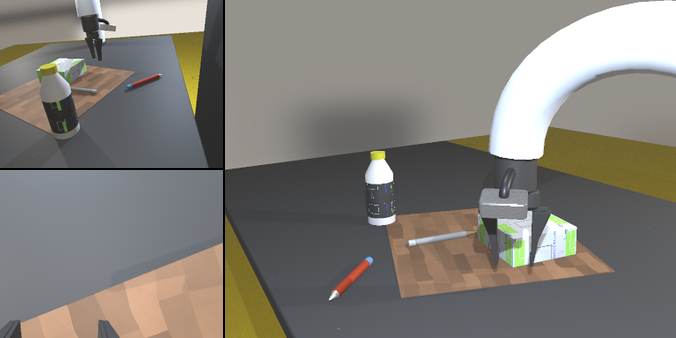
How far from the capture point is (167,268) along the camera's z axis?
14.8 cm

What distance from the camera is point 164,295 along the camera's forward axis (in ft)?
0.49

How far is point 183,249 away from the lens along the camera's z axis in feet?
0.49

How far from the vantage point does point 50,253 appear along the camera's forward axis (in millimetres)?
130

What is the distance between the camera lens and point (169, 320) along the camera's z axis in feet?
0.51

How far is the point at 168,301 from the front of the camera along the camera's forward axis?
5.97 inches
